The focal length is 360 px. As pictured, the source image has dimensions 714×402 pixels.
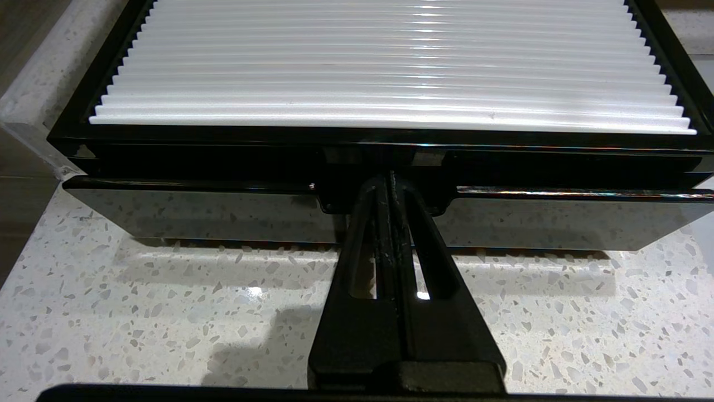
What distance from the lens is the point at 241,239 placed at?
153 millimetres

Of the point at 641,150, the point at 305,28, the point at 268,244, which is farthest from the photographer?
the point at 268,244

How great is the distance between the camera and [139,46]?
13.4 cm

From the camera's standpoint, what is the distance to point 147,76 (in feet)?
0.41

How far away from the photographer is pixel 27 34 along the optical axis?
0.16 metres

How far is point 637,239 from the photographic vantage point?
0.14 meters

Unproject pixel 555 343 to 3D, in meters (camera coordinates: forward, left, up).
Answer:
(0.144, -0.079, -0.054)

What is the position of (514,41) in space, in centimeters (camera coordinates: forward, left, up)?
(13.1, -5.7, 6.1)

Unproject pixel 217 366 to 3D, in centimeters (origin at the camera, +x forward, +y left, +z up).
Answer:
(14.2, 5.5, -6.2)

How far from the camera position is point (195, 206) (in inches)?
5.09

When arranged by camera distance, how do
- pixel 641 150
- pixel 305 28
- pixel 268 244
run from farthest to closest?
pixel 268 244 > pixel 305 28 > pixel 641 150

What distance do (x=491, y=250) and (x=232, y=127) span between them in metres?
0.12

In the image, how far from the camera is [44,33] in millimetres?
172

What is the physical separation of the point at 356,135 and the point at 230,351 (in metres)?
0.10

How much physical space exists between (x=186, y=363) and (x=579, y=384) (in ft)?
0.50

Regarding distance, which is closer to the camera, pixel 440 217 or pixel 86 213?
pixel 440 217

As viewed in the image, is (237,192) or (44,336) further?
(44,336)

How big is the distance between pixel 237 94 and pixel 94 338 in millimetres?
117

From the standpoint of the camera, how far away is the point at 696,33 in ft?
0.77

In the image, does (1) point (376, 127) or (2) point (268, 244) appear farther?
(2) point (268, 244)

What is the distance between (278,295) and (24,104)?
0.452 ft

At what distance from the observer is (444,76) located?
0.12 meters

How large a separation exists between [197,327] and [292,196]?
0.07m
